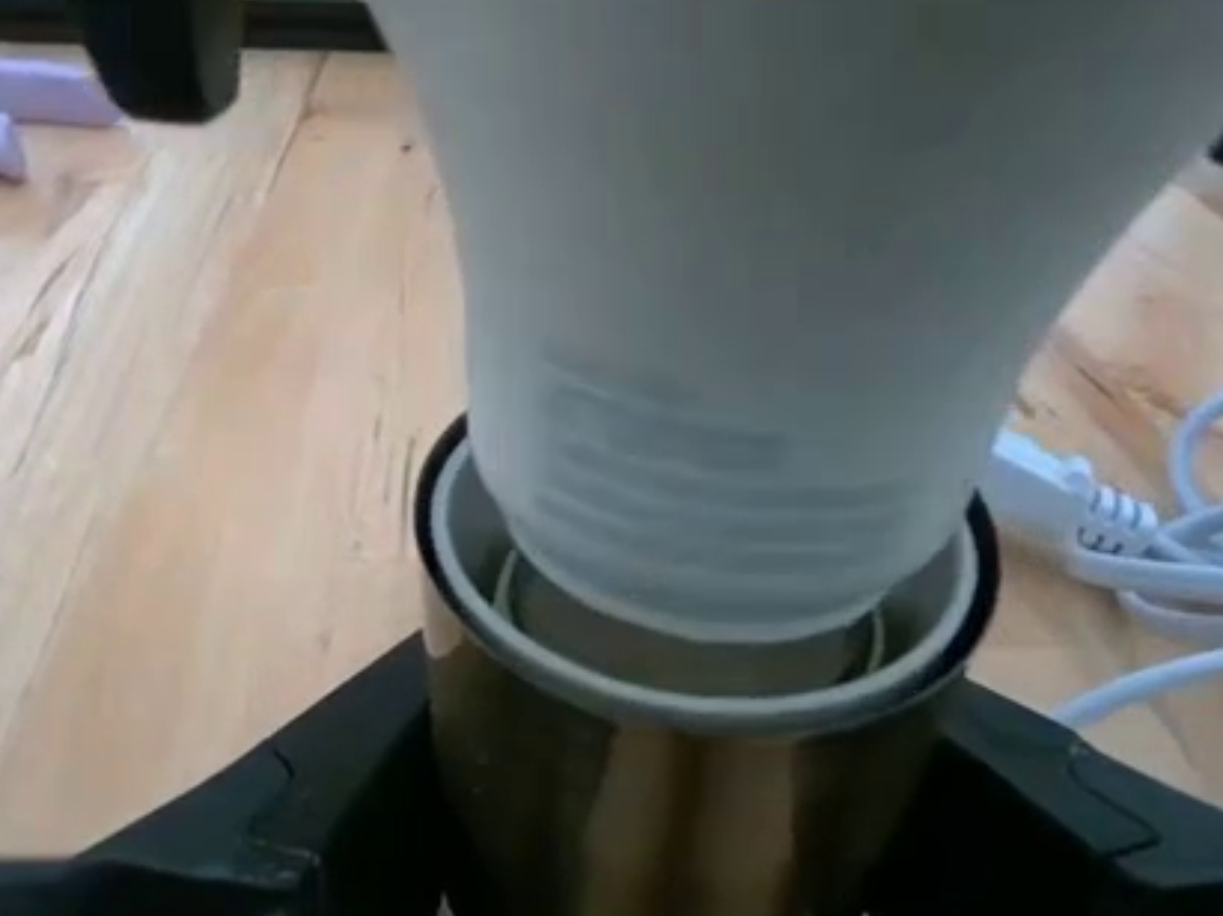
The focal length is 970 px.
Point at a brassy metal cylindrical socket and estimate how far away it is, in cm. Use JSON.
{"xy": [673, 813], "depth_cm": 6.9}
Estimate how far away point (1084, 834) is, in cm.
6.1
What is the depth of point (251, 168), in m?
0.32
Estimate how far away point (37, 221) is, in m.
0.28
